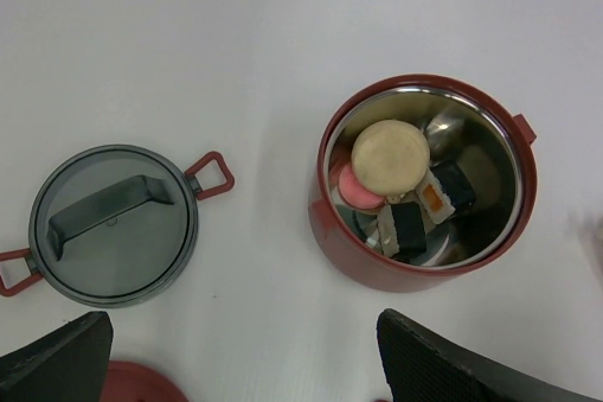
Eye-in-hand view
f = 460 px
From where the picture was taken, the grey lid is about 355 millimetres away.
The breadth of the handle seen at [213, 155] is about 35 millimetres.
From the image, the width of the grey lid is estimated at 142 millimetres.
